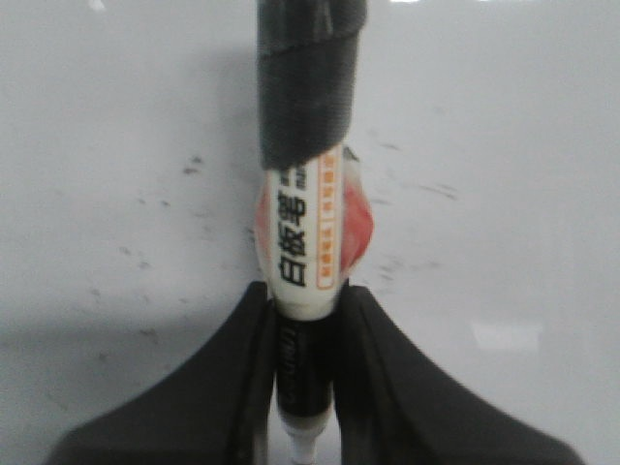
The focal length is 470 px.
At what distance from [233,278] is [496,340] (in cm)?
9.6

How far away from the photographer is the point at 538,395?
18.3 cm

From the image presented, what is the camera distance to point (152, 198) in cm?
14.8

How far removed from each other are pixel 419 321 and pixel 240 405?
11.6 cm

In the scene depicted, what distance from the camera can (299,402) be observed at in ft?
0.37

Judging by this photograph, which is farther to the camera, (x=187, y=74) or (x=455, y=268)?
(x=455, y=268)

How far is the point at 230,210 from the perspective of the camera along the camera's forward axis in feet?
0.49

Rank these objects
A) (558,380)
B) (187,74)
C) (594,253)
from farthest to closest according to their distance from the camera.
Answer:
(558,380)
(594,253)
(187,74)

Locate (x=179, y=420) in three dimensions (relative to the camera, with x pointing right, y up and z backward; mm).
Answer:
(-16, -25, -58)

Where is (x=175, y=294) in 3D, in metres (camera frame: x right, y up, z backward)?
(-0.046, -0.028, -0.163)

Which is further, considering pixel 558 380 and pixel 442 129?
pixel 558 380

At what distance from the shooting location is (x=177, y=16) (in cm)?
12.7

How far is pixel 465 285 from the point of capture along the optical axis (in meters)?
0.16

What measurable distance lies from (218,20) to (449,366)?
5.55 inches

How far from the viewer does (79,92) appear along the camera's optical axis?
0.446 ft

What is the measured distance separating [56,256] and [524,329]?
6.38 inches

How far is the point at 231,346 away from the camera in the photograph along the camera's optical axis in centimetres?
8.5

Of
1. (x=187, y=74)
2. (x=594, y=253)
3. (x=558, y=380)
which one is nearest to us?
(x=187, y=74)

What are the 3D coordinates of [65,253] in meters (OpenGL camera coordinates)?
(-0.080, -0.014, -0.157)

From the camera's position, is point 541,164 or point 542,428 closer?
point 541,164

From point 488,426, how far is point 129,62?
0.403 ft

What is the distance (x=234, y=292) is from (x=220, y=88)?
0.07m

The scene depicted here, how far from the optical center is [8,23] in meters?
0.13
